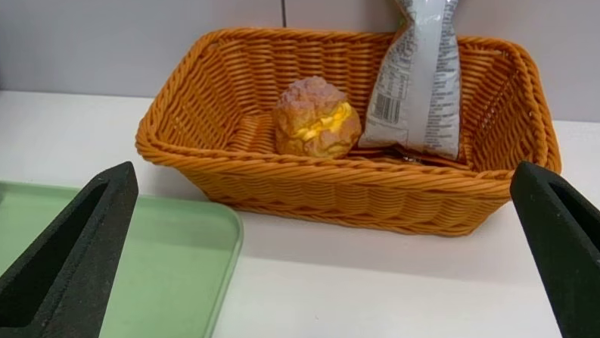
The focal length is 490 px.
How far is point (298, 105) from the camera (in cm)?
41.2
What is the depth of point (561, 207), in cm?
9.6
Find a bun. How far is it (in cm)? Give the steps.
Location: (317, 128)
Edge pixels: (272, 117), (359, 117)
Span in pixels = 359 - 272 = 87 px
Actual span ~ 7.5 cm
Depth = focal length * actual span / span in pixels = 490 * 7.5 / 87 = 42.2 cm
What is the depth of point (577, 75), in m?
0.45
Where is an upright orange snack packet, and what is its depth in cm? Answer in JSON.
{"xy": [421, 82], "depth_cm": 38.0}
